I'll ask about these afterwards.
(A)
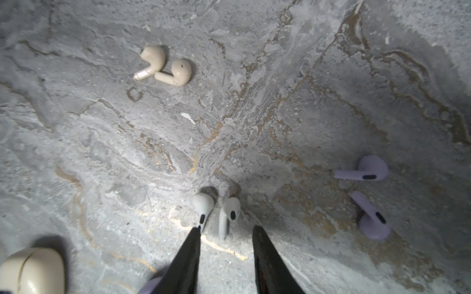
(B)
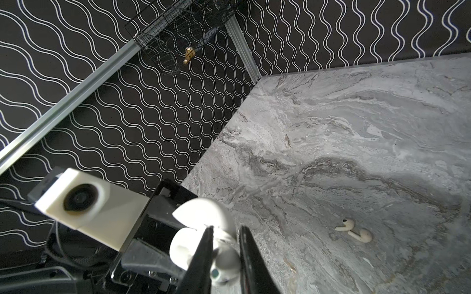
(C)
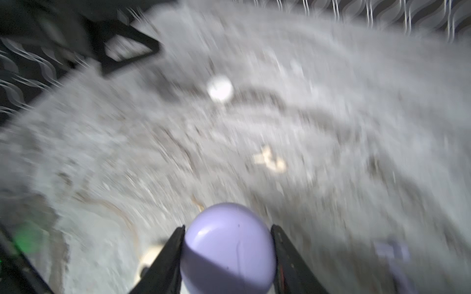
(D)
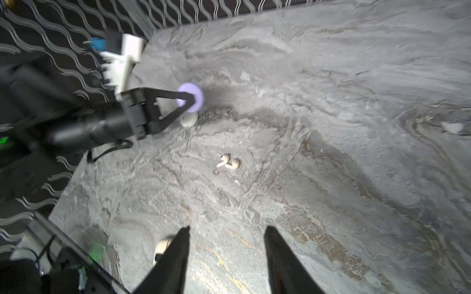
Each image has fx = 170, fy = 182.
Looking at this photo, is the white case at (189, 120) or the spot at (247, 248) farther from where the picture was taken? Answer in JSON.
{"answer": "white case at (189, 120)"}

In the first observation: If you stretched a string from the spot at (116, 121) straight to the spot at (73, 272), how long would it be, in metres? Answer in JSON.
{"answer_m": 0.130}

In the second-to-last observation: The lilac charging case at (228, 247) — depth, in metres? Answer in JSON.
{"answer_m": 0.075}

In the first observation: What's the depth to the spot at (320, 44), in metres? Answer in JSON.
{"answer_m": 0.126}

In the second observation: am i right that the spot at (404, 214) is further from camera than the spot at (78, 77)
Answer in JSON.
{"answer": false}

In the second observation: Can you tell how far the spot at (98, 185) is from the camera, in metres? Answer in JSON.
{"answer_m": 0.130}

